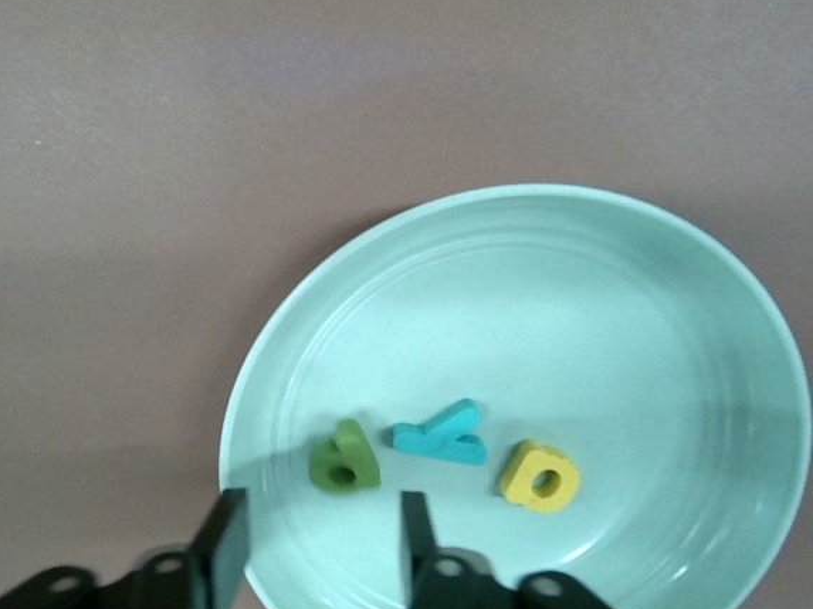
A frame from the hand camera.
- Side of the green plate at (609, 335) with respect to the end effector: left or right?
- right
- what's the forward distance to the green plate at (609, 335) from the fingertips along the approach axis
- approx. 36 millimetres
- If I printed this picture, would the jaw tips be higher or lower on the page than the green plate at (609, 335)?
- lower
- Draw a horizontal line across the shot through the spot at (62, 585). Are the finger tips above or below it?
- above
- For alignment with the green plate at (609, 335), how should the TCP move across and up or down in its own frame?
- right: 99 millimetres / up: 51 millimetres
